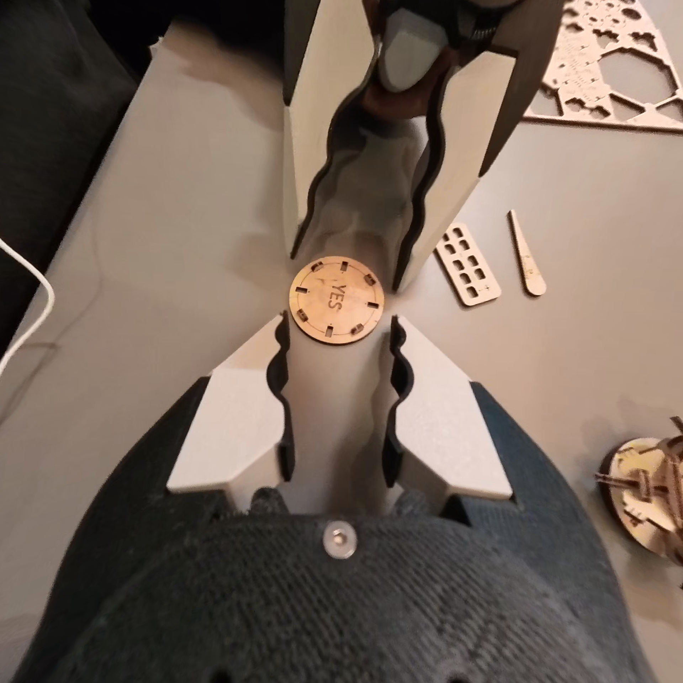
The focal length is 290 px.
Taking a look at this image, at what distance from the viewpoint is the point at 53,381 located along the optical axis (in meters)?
0.141

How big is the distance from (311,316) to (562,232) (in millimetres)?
171

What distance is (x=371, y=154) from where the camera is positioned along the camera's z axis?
0.194 metres

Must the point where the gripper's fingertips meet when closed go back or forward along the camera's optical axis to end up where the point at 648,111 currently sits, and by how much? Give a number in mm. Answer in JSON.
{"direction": "forward", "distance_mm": 64}

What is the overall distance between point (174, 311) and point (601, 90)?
346mm

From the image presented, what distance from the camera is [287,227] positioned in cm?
14.7

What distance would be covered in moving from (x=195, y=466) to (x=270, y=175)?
0.181 meters

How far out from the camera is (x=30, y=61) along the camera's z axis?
0.473 feet

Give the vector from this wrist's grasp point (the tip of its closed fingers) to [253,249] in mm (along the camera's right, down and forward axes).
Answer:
(-52, -40, 16)

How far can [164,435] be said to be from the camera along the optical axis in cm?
7.2

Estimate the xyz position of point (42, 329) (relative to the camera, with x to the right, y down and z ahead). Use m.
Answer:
(-0.155, -0.006, 0.148)

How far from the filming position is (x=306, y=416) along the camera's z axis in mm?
144

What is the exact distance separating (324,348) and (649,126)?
0.293 m

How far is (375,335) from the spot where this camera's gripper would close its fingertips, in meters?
0.023

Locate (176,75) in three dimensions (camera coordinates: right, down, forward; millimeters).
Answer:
(-117, -188, 203)

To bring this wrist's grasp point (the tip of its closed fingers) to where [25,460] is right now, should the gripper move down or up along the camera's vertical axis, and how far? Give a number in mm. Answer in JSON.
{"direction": "down", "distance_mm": 69}

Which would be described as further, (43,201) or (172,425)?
(43,201)

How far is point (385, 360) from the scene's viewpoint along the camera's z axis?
0.155 meters

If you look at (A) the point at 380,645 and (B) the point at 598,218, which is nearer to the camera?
(A) the point at 380,645

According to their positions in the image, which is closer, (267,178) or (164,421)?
(164,421)

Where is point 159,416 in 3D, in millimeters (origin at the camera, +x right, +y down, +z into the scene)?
(-89, 36, 140)

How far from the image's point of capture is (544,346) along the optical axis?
16.2cm

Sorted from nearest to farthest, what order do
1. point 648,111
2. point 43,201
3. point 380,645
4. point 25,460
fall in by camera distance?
point 380,645 < point 25,460 < point 43,201 < point 648,111

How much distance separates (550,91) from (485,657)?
0.328 metres

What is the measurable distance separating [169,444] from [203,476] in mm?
14

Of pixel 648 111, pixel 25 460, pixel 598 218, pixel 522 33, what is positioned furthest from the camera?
pixel 648 111

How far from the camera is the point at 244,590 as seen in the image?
0.044m
